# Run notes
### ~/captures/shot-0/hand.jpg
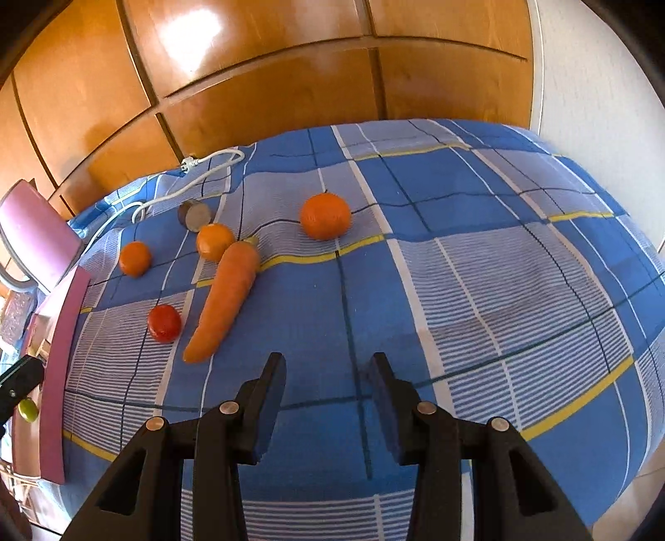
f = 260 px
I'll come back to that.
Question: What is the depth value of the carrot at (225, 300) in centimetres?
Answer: Estimated at 16 cm.

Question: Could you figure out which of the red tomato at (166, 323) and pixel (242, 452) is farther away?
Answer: That's the red tomato at (166, 323).

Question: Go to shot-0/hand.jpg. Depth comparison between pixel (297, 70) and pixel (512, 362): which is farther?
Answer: Pixel (297, 70) is further.

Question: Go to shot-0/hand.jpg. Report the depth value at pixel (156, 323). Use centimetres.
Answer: About 16 cm from the camera.

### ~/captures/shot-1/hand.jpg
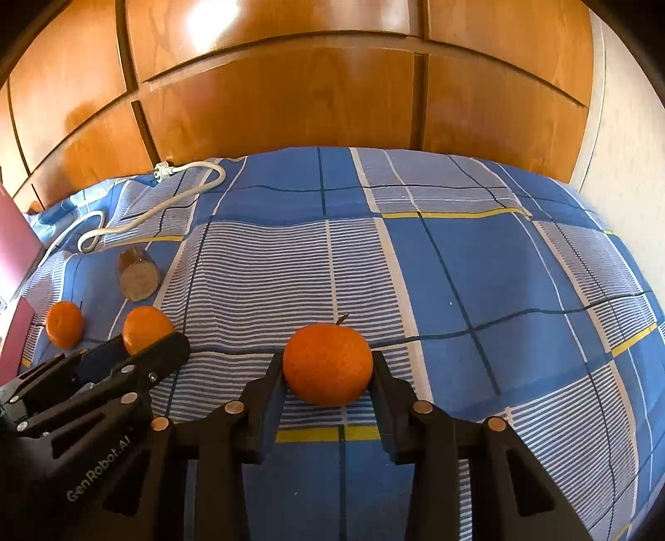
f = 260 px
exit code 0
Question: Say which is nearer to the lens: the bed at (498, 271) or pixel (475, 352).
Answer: The nearer one is pixel (475, 352).

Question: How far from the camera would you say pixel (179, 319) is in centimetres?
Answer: It's roughly 14 cm from the lens.

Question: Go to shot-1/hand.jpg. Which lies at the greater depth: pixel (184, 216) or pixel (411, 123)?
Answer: The farther one is pixel (411, 123).

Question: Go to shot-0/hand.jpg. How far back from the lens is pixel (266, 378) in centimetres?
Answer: I'd say 10 cm.

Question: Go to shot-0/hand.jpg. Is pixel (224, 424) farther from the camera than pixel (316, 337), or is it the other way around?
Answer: Pixel (316, 337) is deeper.

